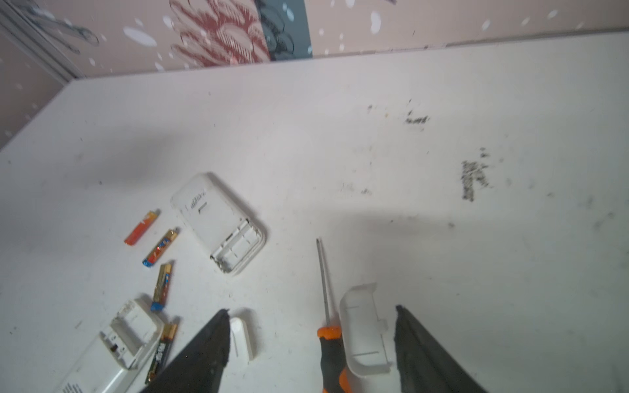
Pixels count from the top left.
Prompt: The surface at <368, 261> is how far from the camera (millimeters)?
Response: Roughly 207 mm from the viewpoint.

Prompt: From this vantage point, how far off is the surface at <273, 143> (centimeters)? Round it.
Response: The depth is 30 cm.

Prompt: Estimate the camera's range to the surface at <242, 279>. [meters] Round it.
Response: The surface at <242, 279> sits about 0.22 m away.

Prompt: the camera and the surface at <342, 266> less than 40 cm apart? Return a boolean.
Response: true

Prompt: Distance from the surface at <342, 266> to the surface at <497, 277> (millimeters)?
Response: Roughly 127 mm.

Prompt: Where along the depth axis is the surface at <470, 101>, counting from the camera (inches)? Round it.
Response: About 11 in.

